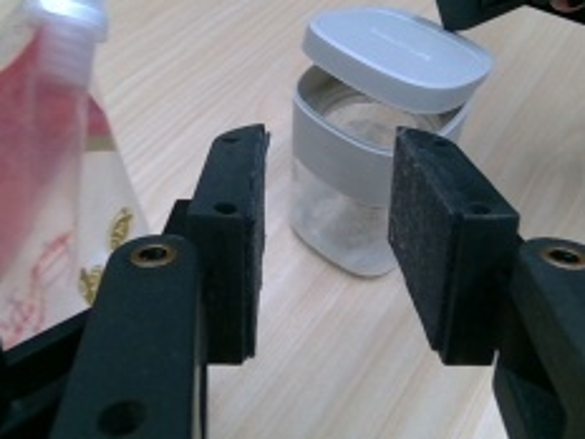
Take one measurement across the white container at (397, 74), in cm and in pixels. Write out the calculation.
Actual size: about 13.5 cm
Edge pixels: (305, 241), (415, 16)
Apparent size = sqrt((415 - 305)^2 + (241 - 16)^2) = 250 px
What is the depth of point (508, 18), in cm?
49.0
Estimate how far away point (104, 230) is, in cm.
17.3
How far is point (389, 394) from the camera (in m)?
0.266
